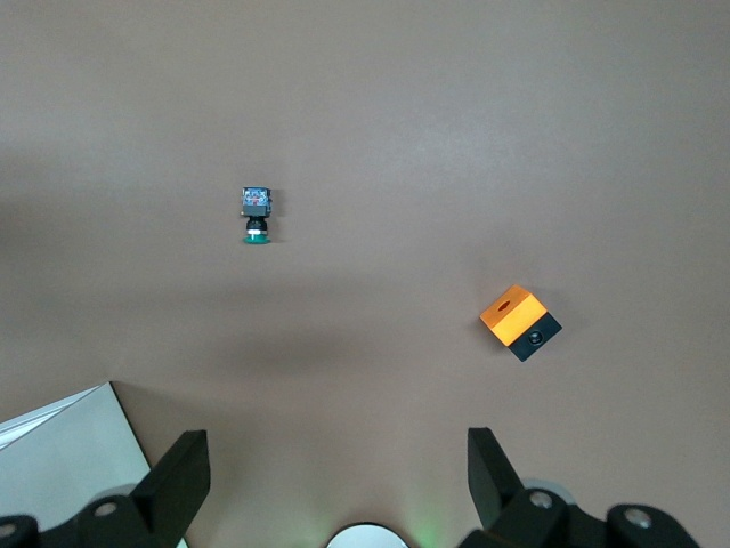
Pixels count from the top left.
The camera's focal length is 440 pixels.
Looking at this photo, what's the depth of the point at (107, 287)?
Roughly 67.6cm.
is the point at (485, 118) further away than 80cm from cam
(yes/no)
no
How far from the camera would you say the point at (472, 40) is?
It's roughly 59.7cm from the lens.
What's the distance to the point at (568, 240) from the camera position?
Somewhere near 63.7cm.
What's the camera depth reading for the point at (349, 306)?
66.7cm, roughly.
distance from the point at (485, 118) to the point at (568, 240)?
21.2cm or so.
